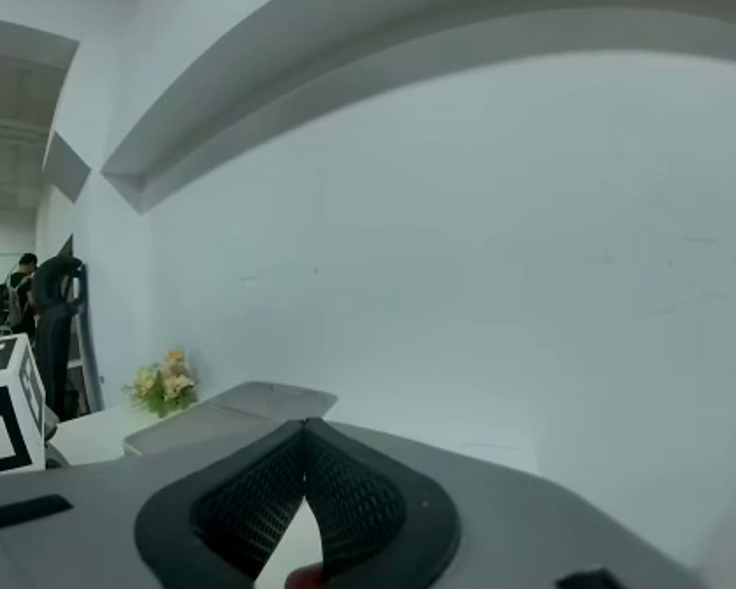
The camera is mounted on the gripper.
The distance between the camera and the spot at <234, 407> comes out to 34.2 cm.
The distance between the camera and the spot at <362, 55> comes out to 39.0 cm.
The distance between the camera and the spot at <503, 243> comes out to 34.8 cm.
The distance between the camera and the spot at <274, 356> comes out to 49.9 cm.
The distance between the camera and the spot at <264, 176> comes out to 48.4 cm.
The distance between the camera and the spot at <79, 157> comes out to 48.8 cm.
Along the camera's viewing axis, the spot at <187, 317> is 61.0 cm out.
